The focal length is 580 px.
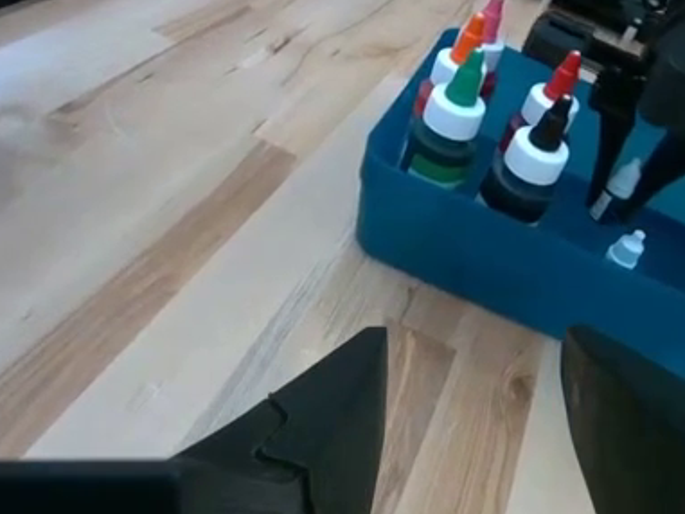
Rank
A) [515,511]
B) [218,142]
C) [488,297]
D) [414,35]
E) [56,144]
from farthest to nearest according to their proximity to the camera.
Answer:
[414,35] → [218,142] → [56,144] → [488,297] → [515,511]

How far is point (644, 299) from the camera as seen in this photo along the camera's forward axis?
0.863 ft

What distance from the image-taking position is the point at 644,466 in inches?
2.71

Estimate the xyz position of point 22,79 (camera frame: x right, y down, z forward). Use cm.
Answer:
(-18.6, -10.4, 37.0)

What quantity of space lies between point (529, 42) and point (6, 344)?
0.294 meters

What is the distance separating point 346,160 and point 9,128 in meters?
0.185

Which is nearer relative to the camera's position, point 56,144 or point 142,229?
point 142,229

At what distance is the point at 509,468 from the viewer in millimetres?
255

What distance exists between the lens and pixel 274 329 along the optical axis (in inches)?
11.14

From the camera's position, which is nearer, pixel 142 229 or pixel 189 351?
pixel 189 351

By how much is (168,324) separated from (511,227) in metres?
0.163

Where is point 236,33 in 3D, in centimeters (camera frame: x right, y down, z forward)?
(-7.9, -17.1, 45.8)

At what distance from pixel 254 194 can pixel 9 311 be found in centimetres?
13.2

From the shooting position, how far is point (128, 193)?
0.325 metres

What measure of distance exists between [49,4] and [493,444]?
0.410 meters

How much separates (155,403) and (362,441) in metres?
0.185

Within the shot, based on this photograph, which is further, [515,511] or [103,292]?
[103,292]

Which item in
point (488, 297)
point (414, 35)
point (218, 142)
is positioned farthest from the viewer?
point (414, 35)

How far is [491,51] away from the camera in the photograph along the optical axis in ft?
1.045

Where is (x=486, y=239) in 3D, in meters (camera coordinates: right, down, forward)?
(0.071, -0.008, 0.280)

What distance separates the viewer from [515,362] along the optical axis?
29.6cm

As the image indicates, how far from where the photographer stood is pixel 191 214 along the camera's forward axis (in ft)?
1.058

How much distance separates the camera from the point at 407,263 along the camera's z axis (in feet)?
1.037
